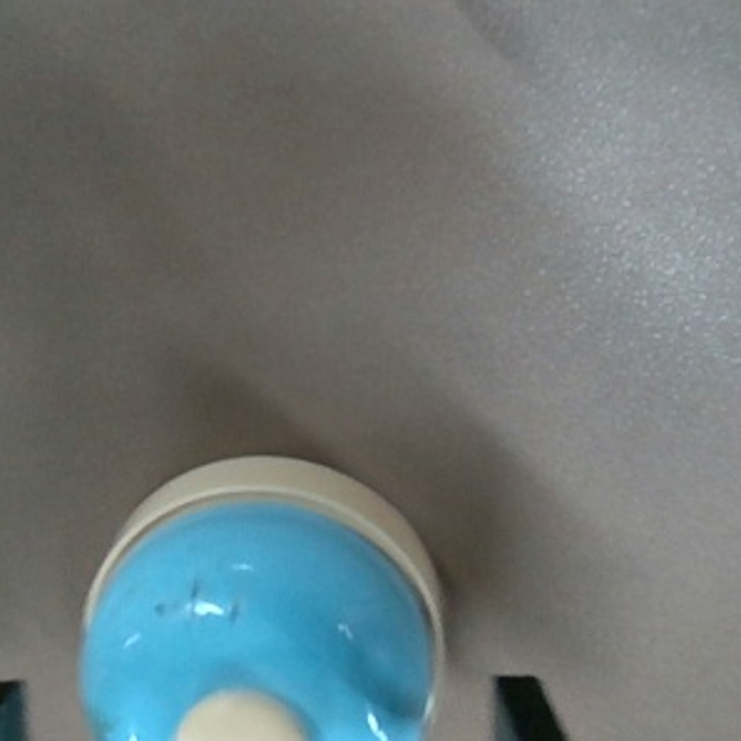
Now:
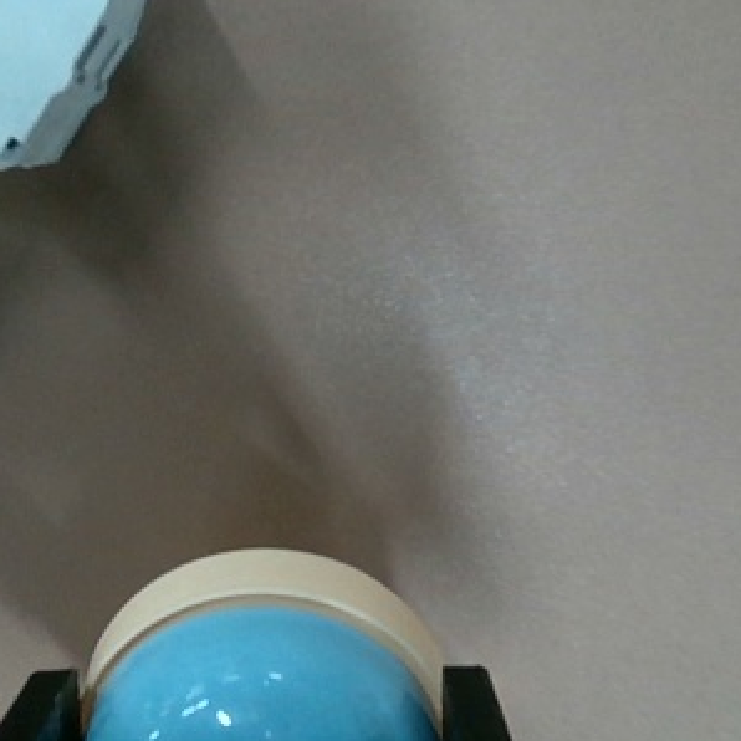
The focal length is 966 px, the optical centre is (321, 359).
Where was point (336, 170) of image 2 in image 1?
out of view
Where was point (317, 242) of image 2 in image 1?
out of view
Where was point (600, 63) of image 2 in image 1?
out of view
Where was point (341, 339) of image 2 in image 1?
out of view
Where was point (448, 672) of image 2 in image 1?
on the gripper
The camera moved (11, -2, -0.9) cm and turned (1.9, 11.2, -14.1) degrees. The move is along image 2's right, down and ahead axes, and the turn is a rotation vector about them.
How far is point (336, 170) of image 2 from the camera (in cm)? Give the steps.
In image 1: out of view, so can't triangulate
Depth ≈ 17.1 cm
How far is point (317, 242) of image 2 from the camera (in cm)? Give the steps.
In image 1: out of view, so can't triangulate
Depth ≈ 17.4 cm
